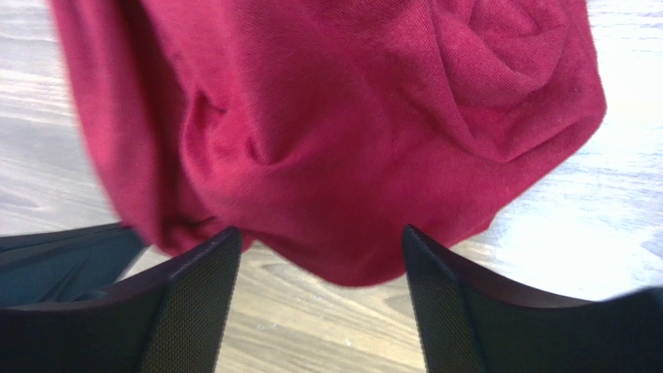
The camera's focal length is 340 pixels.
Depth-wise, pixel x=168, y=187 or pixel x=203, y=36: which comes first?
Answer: pixel x=203, y=36
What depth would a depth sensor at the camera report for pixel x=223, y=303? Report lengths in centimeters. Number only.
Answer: 12.4
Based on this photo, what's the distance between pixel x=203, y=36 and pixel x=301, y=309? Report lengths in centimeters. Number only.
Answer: 18.4
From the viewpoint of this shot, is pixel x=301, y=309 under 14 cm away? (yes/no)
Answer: No.
